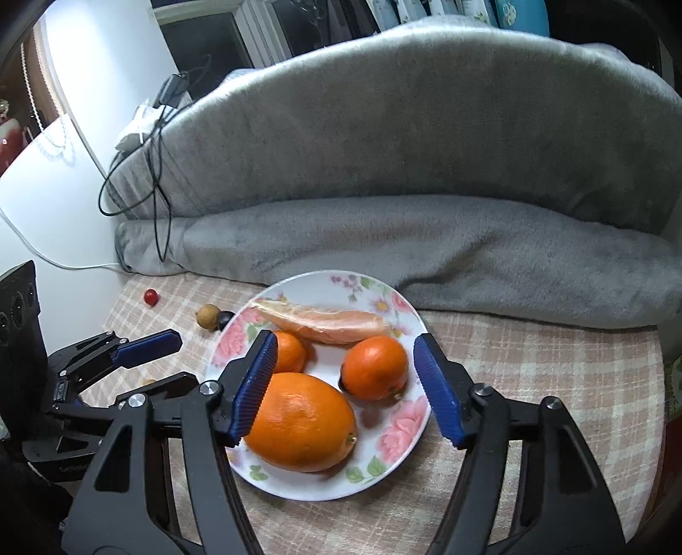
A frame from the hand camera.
Operator: which is nearer, point <449, 126> or point <253, 270>
Robot: Comparing how far point <449, 126> and point <253, 270> are from the camera, the nearer is point <449, 126>.
Operator: Tell me the distance between the camera and point <188, 454>.
Robot: Along the camera's viewing axis, point <188, 454> is 4.5 cm out.
Operator: How far is point <325, 391> from me, looking through this camera?
Robot: The scene depth at point <325, 391> is 13.7 cm.
Operator: Where along the depth axis is point <277, 287>, counting from the camera?
Robot: Relative to the camera, point <277, 287> sits at a depth of 23.2 cm.
